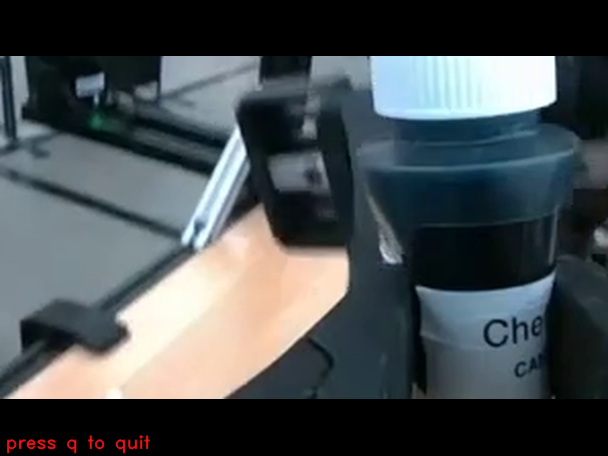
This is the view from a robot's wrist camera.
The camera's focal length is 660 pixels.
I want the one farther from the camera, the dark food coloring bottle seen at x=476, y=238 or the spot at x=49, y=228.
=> The spot at x=49, y=228.
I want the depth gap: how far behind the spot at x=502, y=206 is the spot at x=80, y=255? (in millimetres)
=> 1963 mm.
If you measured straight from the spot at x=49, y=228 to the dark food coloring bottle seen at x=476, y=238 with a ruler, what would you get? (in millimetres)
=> 2218 mm.
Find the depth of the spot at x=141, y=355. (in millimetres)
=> 428 mm.
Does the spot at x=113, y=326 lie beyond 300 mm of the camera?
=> Yes.
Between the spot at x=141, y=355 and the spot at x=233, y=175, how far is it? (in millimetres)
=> 182 mm.
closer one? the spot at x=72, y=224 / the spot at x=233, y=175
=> The spot at x=233, y=175.
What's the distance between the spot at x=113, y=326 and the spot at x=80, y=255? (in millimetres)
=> 1690 mm.
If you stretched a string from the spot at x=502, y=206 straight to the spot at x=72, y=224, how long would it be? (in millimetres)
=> 2236 mm.
